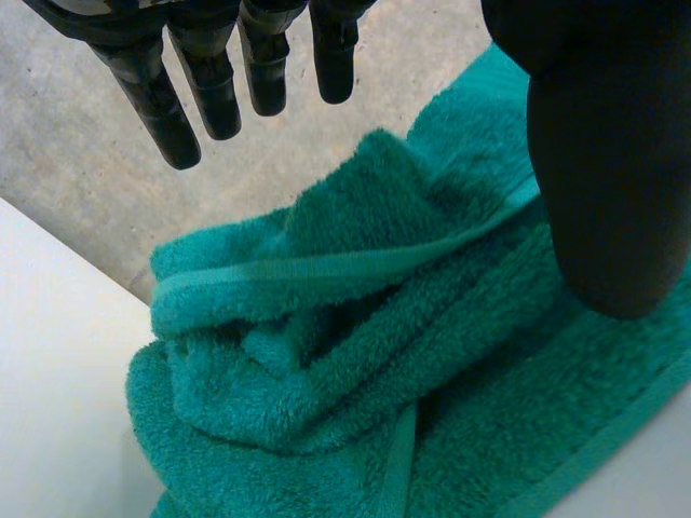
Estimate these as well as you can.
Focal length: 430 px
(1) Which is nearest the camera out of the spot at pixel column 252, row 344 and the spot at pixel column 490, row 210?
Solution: The closer one is the spot at pixel column 490, row 210.
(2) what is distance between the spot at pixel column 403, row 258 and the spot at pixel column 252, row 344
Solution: Approximately 6.8 centimeters.
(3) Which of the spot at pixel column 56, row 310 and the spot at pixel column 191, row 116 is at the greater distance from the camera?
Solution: The spot at pixel column 191, row 116 is the farther one.
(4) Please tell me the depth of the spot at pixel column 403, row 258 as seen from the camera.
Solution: Roughly 13.6 centimeters.
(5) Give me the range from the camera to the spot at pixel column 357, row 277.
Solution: Close to 13.9 centimeters.
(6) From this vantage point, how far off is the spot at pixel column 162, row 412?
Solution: 17.8 centimeters from the camera.
